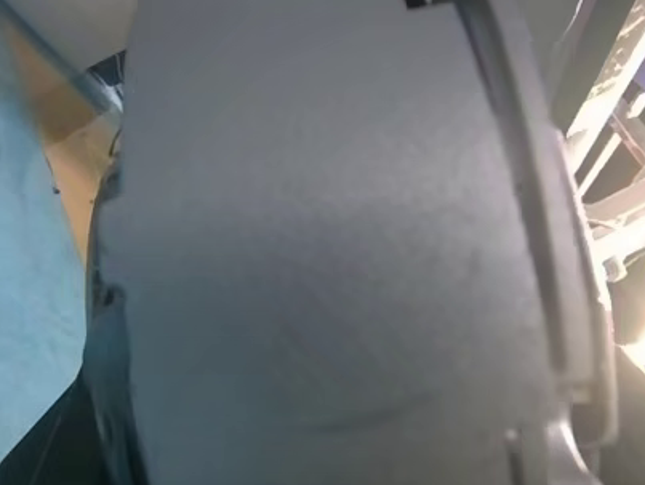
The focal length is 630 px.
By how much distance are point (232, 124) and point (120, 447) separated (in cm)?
3.5

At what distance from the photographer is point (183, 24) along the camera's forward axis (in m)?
0.068

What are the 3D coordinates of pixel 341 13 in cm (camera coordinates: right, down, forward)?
(0.2, -2.4, 6.9)

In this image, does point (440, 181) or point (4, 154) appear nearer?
point (440, 181)

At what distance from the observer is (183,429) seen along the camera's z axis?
56 mm

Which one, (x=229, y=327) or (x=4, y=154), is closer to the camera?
(x=229, y=327)

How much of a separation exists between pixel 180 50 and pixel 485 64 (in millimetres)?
31

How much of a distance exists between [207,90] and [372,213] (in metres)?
0.021

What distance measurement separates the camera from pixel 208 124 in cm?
6.2

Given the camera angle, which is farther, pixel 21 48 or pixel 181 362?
pixel 21 48

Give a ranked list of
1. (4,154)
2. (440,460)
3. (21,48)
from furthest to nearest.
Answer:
(21,48) > (4,154) > (440,460)

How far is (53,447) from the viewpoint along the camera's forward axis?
68 mm

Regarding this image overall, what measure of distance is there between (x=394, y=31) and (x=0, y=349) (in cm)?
28.9

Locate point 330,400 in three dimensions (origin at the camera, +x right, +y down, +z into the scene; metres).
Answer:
(0.001, 0.014, 0.056)

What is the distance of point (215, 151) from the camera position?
61 millimetres

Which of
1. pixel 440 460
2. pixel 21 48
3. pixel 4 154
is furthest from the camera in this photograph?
pixel 21 48

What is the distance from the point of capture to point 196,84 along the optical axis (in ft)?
0.210

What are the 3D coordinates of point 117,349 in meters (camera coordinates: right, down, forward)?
(-0.020, 0.011, 0.060)

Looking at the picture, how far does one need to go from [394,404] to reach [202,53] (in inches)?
1.58

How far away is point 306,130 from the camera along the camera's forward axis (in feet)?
0.201

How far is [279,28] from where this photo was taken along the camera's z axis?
0.222 ft

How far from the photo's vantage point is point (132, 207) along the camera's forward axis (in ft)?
0.192

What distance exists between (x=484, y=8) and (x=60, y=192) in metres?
0.478
